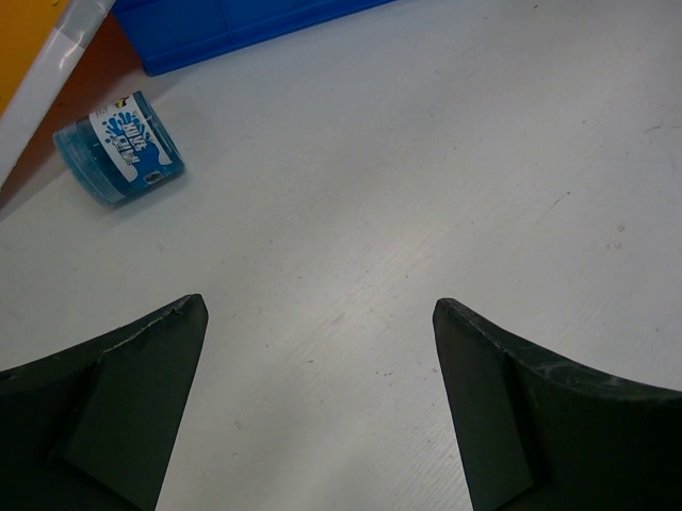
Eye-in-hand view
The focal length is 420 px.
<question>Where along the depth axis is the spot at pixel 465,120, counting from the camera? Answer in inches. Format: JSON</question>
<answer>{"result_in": 14.3}</answer>
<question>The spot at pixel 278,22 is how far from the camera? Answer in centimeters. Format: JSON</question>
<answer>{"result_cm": 38.5}</answer>
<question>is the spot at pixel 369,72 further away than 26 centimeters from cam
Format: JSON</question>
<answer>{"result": true}</answer>
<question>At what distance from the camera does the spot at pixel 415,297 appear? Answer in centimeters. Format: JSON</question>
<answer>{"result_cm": 31.7}</answer>
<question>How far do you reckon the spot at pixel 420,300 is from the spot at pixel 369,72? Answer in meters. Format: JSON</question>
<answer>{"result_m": 0.216}</answer>
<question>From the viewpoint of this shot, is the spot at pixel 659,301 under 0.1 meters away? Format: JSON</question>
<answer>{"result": false}</answer>
